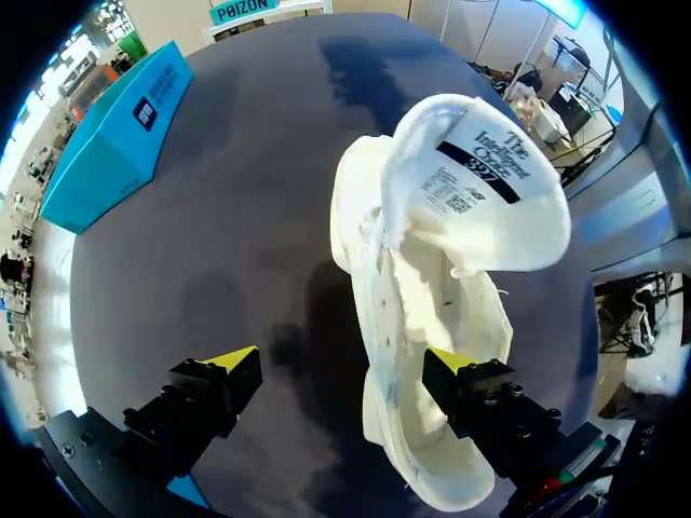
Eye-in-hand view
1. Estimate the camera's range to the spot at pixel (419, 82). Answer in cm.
approximately 27.7 cm
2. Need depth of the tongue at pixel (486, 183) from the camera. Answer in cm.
approximately 6.8 cm
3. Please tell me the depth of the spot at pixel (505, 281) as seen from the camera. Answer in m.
approximately 0.200 m
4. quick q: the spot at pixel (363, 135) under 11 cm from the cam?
no
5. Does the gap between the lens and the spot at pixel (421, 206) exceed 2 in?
yes
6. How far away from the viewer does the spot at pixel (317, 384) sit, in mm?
approximately 184 mm
